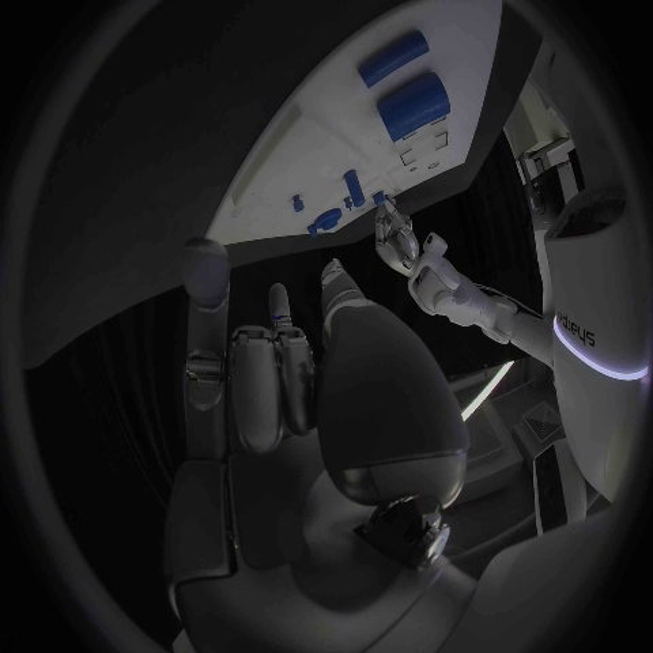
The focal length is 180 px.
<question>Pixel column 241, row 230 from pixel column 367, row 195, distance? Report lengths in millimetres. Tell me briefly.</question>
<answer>The 3D distance between pixel column 241, row 230 and pixel column 367, row 195 comes to 242 mm.</answer>
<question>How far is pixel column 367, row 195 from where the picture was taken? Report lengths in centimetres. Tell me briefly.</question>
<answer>The distance from the camera to pixel column 367, row 195 is 32.0 cm.</answer>
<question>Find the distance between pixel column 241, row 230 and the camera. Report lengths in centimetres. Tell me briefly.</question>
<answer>From where the picture was taken, pixel column 241, row 230 is about 25.3 cm away.</answer>
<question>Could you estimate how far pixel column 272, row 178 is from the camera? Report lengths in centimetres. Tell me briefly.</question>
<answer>The camera sees pixel column 272, row 178 at a depth of 15.5 cm.</answer>
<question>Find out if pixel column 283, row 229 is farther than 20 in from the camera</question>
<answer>No</answer>
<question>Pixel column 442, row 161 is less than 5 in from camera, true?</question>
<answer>No</answer>
